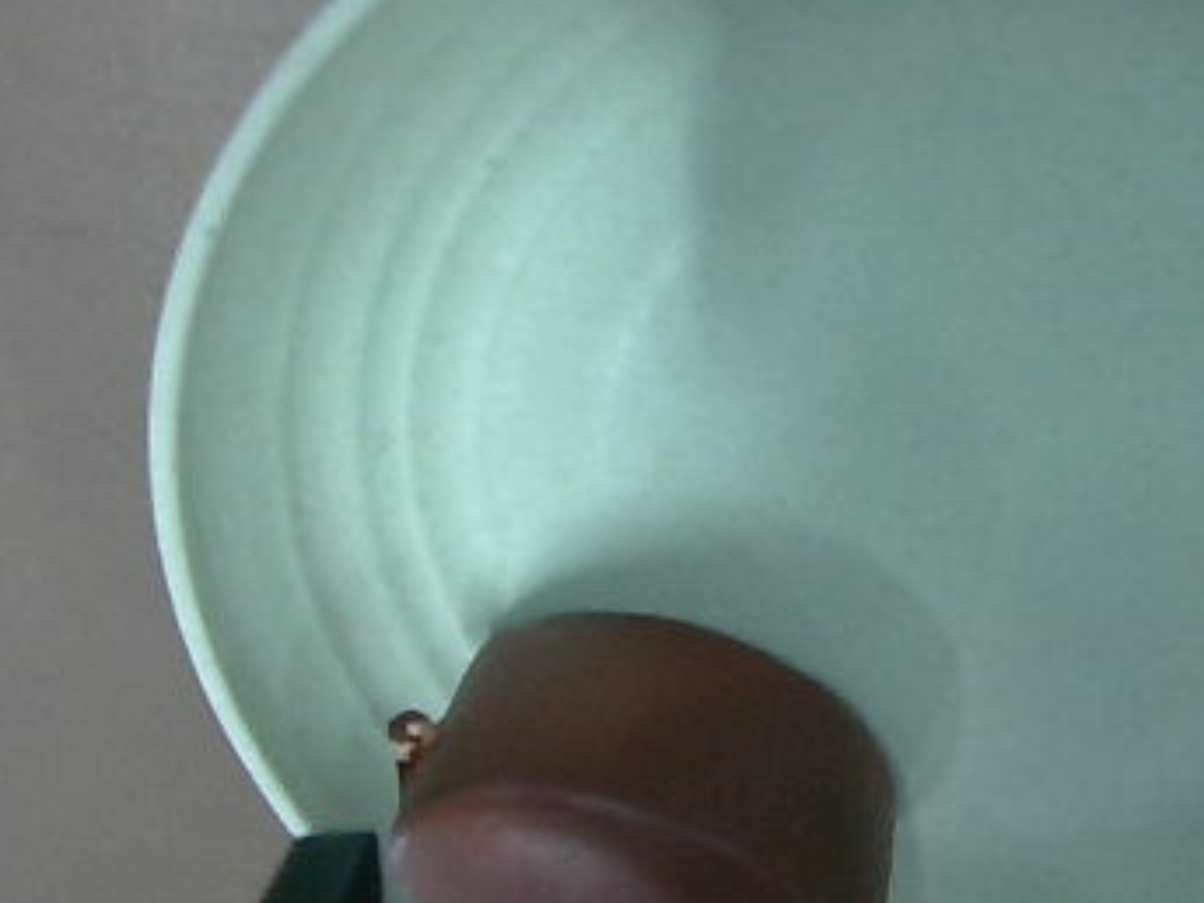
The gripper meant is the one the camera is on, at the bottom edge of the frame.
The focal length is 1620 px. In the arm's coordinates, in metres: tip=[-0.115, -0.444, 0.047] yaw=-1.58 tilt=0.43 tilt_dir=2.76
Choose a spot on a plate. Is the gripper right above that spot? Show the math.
Plate: at (1139, 232)
Where the gripper would land: (902, 566)
Gap right in the image ≈ 0.024 m
Gap up in the image ≈ 0.049 m
Image right, in the arm's axes = (cos(yaw), sin(yaw)) = (cos(-1.58), sin(-1.58)) = (-0.009, -1.000)
Image up, in the arm's axes = (-sin(yaw), cos(yaw)) = (1.000, -0.009)
Move = gap right · image right + gap up · image up = 0.024 · (-0.009, -1.000) + 0.049 · (1.000, -0.009) = (0.049, -0.024) m
New position = tip + move = (-0.115, -0.444) + (0.049, -0.024) = (-0.066, -0.468) m
Distance to move = √(0.049² + (-0.024)²) = 0.055 m
Lined up (within 0.02 m)? 0.055 ≥ 0.02, so no
